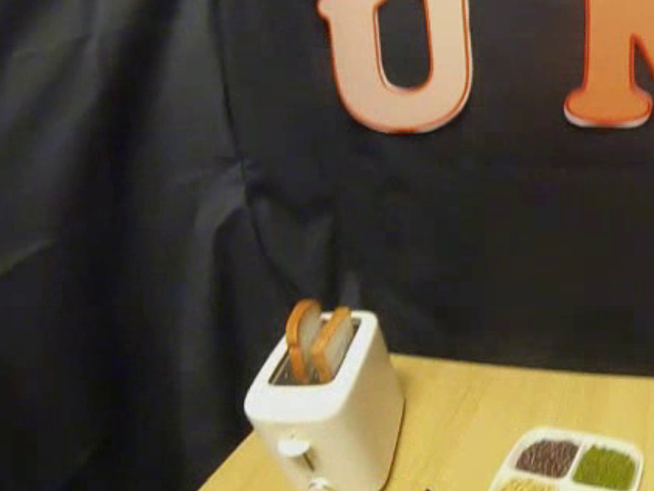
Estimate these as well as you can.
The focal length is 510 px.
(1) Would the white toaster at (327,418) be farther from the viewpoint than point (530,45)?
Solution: no
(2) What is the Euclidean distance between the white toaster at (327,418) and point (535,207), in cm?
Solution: approx. 45.0 centimeters
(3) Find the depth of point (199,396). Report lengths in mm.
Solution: approx. 1000 millimeters
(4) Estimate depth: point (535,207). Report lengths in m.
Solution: approx. 0.690 meters
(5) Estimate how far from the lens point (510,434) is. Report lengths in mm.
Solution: approx. 596 millimeters
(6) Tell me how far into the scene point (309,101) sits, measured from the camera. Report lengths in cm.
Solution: approx. 87.5 centimeters
